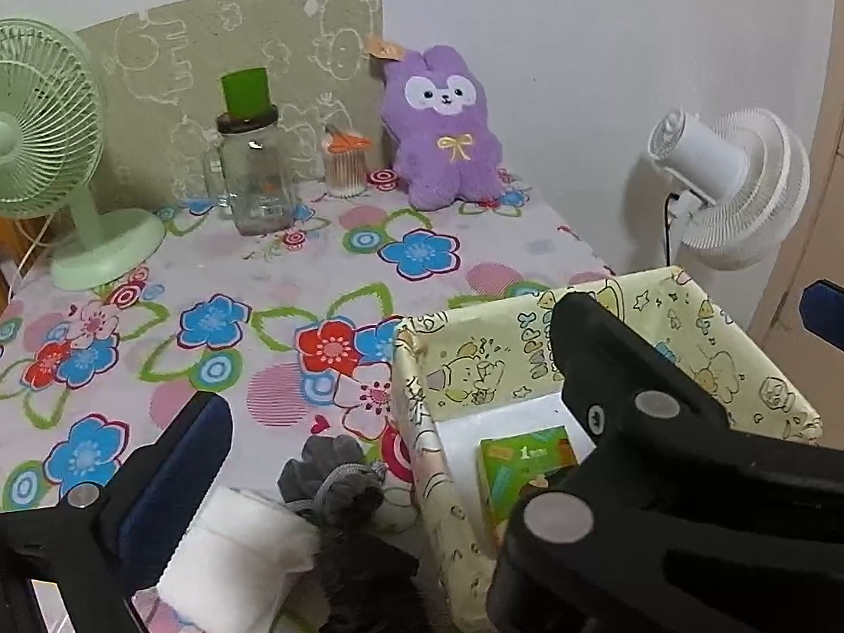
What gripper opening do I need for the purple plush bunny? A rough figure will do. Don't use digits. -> twelve centimetres
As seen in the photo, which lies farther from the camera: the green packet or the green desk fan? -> the green desk fan
